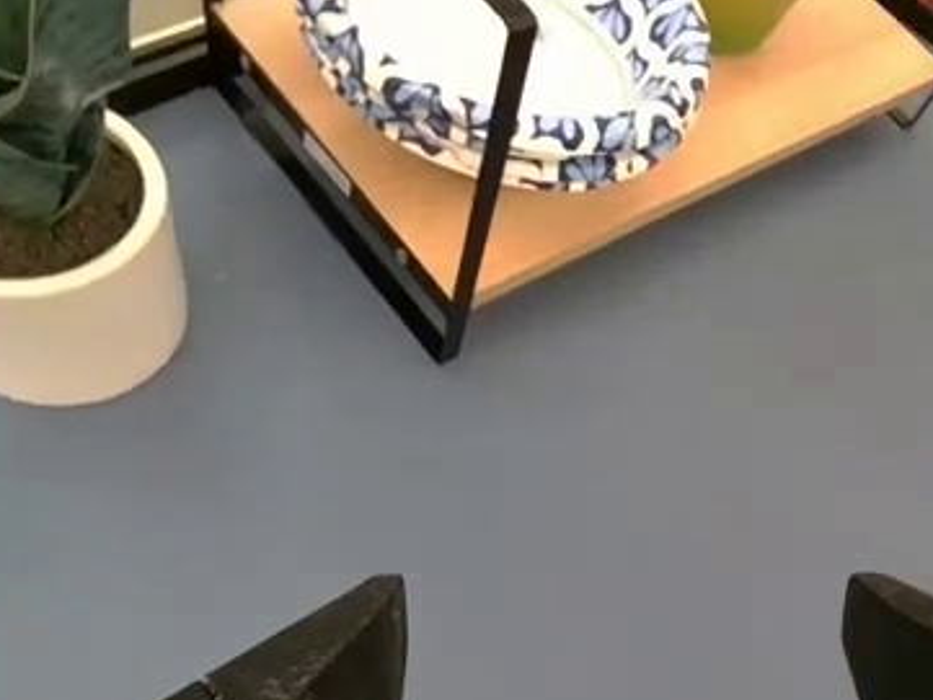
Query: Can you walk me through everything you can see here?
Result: A wooden shelf with a black metal frame sits on a plain grey-blue surface, holding white plates with a blue floral pattern and part of a green object. To the left is a plant with broad dark green leaves in a white pot. Two dark gripper fingers show at the bottom edge.
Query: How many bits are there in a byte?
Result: Eight bits
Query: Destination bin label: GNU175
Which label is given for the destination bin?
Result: The destination bin's label is GNU175.
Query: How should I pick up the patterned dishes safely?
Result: Gently, with a secure grip on the rim
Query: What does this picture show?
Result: It shows a gripper's view of a grey-blue surface with a plant in a white pot and a wooden shelf holding blue-and-white patterned plates.
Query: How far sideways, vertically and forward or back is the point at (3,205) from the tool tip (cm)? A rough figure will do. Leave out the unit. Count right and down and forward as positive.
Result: [-19, -4, 19]
